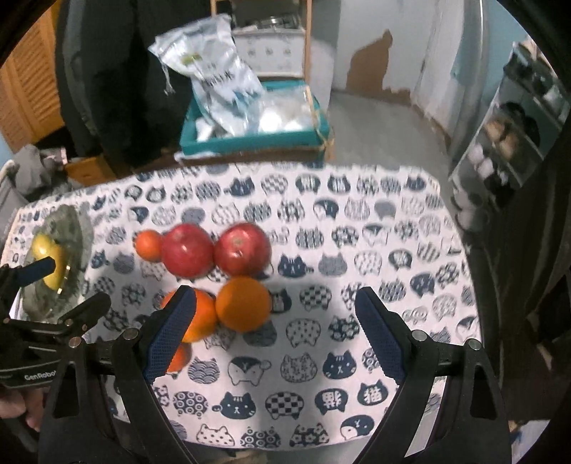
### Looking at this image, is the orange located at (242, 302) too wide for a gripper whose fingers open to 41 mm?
Yep

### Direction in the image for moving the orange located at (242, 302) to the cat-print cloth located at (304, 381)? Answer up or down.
down

